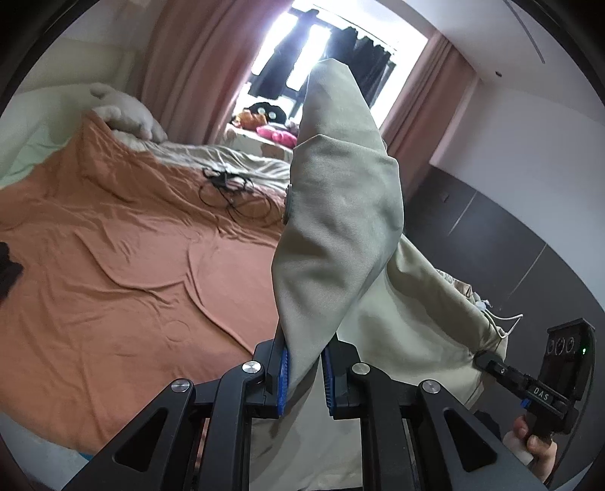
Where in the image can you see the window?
[302, 48]

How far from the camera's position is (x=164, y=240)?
1.939 feet

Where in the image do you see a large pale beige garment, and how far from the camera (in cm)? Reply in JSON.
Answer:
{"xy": [341, 227], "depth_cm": 11.5}

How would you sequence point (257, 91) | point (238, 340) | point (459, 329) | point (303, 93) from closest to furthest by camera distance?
point (459, 329)
point (238, 340)
point (257, 91)
point (303, 93)

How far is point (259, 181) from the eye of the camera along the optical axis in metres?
1.105

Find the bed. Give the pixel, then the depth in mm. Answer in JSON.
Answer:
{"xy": [113, 283], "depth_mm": 391}

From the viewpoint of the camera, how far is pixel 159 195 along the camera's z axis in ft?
2.314

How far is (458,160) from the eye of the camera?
4.892 feet

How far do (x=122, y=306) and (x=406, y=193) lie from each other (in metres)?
2.111

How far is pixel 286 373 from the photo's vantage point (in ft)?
0.293

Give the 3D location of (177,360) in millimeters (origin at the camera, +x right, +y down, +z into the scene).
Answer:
(-233, 181, 359)

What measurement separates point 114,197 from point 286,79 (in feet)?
5.614

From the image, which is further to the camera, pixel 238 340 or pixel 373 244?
pixel 238 340

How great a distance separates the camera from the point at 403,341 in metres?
0.192

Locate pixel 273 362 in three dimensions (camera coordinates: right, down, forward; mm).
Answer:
(-12, 39, 85)

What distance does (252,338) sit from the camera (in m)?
0.475

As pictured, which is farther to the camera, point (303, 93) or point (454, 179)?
point (303, 93)

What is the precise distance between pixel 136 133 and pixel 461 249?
211.2cm

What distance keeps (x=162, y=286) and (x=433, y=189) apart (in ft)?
6.644

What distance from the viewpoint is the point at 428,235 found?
1699mm
